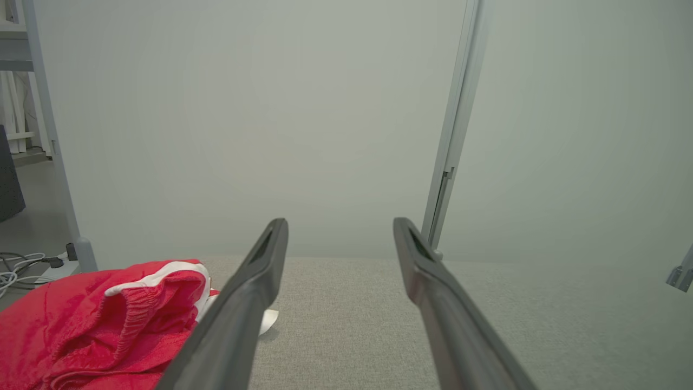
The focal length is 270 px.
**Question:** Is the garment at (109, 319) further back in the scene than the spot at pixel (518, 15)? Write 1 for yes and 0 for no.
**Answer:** 0

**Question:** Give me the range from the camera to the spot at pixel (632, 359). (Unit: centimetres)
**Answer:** I'd say 29.3 cm.

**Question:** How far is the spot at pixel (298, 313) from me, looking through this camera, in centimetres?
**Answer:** 32.6 cm.

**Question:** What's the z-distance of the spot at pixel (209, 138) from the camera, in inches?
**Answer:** Estimated at 24.9 in.

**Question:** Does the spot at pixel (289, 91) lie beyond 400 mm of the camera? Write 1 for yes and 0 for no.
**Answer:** 1

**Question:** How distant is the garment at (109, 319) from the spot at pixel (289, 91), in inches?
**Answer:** 22.0 in or so.

